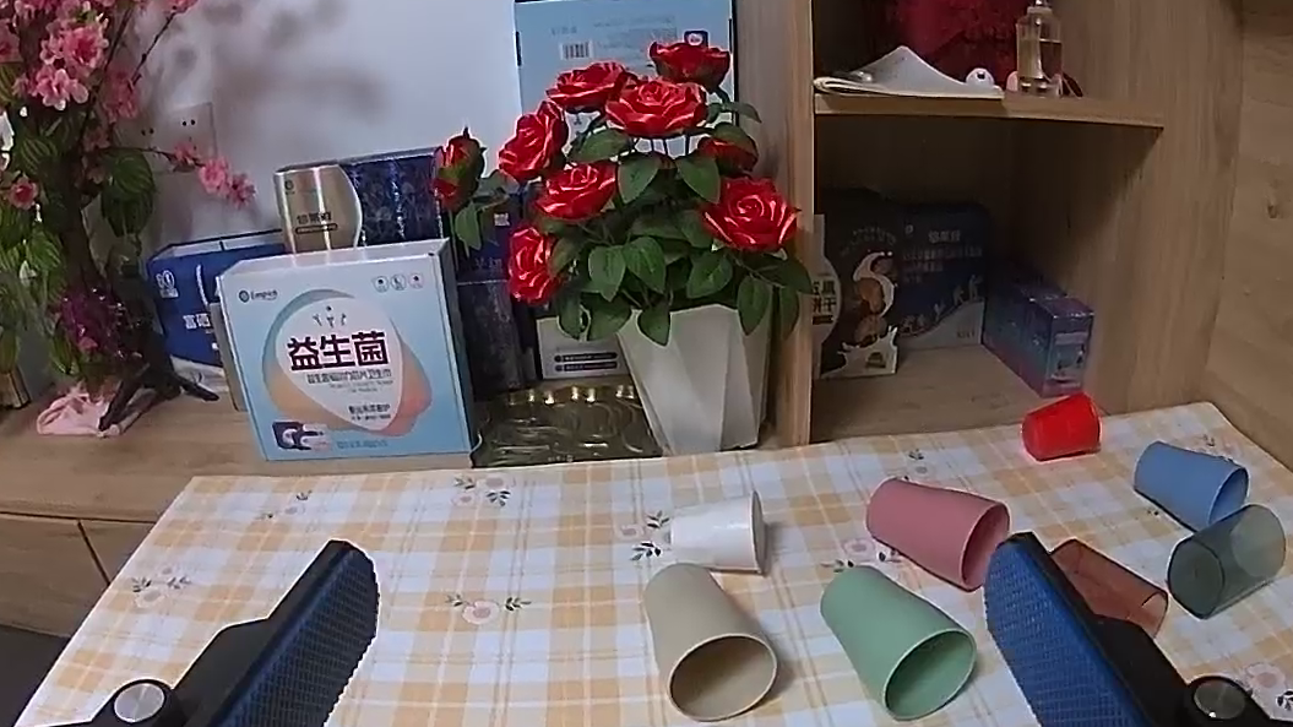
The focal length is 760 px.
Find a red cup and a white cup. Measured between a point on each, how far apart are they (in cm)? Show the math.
Red cup: at (1065, 427), depth ≈ 69.1 cm
White cup: at (718, 531), depth ≈ 56.1 cm
Offset across the image ≈ 36.7 cm
Depth offset = 69.1 - 56.1 = 13.0 cm
Straight-line distance = √(offset across the image² + depth offset²) = √(36.7² + 13.0²) = 38.9 cm
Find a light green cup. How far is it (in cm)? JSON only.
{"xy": [896, 647], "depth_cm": 41.0}
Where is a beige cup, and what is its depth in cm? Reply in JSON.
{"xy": [678, 603], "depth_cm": 47.2}
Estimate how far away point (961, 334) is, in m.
1.045
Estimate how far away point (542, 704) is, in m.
0.455
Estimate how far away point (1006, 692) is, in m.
0.433
